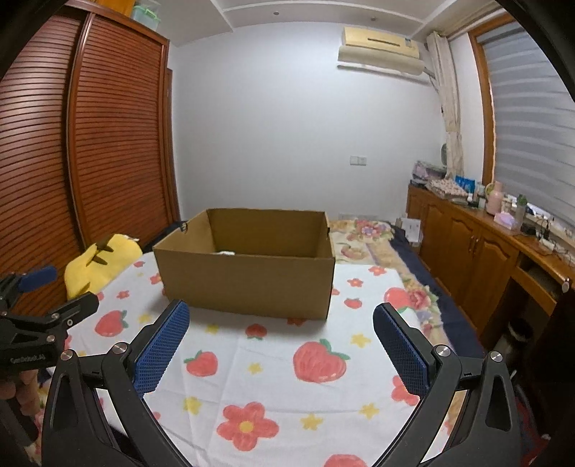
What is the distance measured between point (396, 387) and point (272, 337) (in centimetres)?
20.3

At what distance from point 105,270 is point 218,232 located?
1.666 ft

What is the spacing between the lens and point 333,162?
2.057 m

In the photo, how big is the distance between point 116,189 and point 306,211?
3.042ft

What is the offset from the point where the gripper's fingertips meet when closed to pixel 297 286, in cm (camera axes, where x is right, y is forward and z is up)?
(2.1, 19.9, -3.6)

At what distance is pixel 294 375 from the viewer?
0.838 ft

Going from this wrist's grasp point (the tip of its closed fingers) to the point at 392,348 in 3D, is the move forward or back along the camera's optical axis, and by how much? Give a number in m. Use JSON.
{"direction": "back", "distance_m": 0.047}

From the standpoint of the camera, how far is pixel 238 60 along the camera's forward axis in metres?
1.683

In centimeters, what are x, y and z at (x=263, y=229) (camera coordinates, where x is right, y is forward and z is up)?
(-4.5, 54.7, 2.1)

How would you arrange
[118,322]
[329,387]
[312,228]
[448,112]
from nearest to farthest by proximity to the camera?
[329,387] < [118,322] < [312,228] < [448,112]

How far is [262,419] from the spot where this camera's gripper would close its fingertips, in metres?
0.188

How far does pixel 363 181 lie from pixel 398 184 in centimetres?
40.8

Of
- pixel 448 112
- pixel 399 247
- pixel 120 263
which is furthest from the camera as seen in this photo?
pixel 448 112

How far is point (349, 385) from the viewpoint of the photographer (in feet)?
0.765

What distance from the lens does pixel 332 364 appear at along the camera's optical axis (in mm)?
269

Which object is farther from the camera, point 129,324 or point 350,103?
point 350,103

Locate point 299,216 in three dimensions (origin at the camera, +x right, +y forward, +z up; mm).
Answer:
(42, 524, 52)

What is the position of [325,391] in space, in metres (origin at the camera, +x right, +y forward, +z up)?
(0.056, 0.229, -0.196)

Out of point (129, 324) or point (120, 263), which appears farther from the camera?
point (120, 263)

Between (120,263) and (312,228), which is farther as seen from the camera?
(120,263)

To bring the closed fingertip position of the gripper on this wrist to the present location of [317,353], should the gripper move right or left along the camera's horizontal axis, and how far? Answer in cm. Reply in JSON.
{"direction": "right", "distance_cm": 5.1}

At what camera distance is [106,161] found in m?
0.731

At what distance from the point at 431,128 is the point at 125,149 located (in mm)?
2647

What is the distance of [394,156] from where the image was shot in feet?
6.386

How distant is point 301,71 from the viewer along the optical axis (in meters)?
1.700

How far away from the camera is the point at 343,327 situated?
33.8cm

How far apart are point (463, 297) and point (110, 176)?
218.8 cm
